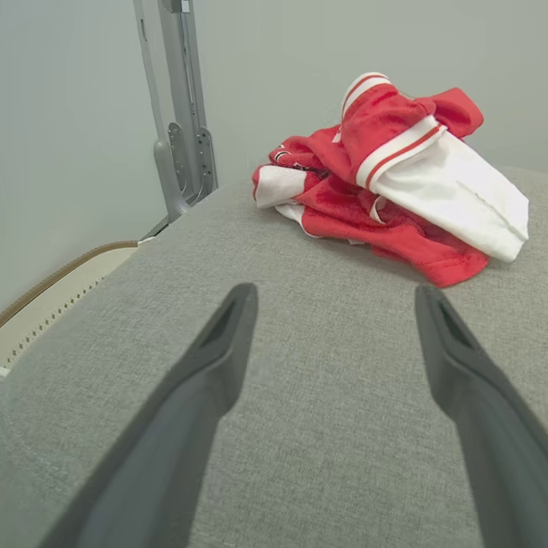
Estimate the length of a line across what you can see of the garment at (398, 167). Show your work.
Physical size: about 18.2 cm
Opposite edges: (313, 133), (526, 218)
Size in the image = sqrt((526 - 313)^2 + (218 - 133)^2) = 229 px
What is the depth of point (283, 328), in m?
0.244
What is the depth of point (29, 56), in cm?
50.4
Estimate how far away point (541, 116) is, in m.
0.709
